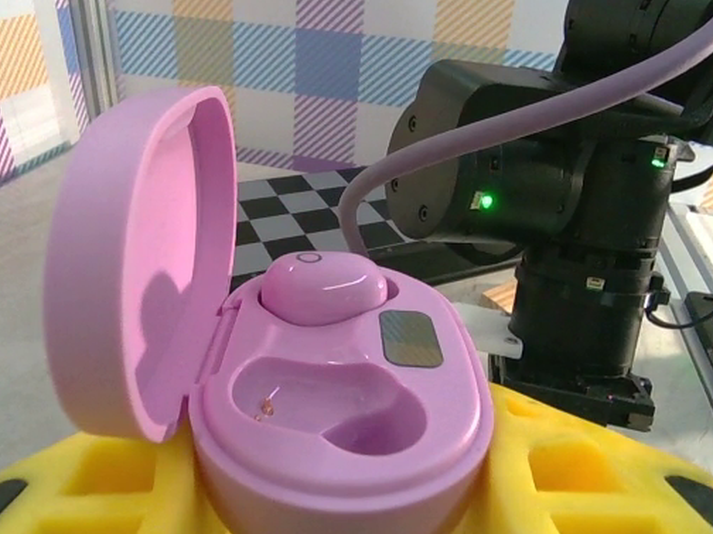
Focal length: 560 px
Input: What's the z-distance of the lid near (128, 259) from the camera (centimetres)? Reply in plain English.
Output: The lid near (128, 259) lies at roughly 6.2 cm from the camera.
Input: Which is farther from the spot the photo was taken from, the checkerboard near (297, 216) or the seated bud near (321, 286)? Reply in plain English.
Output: Comparing how far the checkerboard near (297, 216) and the seated bud near (321, 286) are from the camera, the farther is the checkerboard.
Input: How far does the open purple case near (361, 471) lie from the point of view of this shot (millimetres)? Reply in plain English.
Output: The distance from the camera to the open purple case near (361, 471) is 65 mm.
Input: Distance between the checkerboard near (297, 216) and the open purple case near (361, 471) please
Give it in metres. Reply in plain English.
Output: The real-world distance between the checkerboard near (297, 216) and the open purple case near (361, 471) is approximately 0.456 m.
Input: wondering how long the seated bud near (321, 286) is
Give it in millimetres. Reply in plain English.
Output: The length of the seated bud near (321, 286) is about 21 mm.
